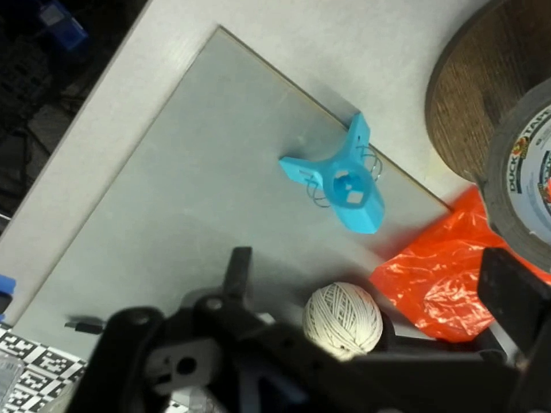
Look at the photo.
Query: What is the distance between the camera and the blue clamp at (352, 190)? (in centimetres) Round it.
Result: 30 centimetres
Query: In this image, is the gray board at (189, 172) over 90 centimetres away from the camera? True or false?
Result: False
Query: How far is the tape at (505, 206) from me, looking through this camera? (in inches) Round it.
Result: 9 inches
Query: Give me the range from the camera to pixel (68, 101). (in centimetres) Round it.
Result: 119 centimetres
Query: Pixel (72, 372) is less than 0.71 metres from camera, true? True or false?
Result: True
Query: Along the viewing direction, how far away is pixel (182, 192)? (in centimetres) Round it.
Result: 39 centimetres
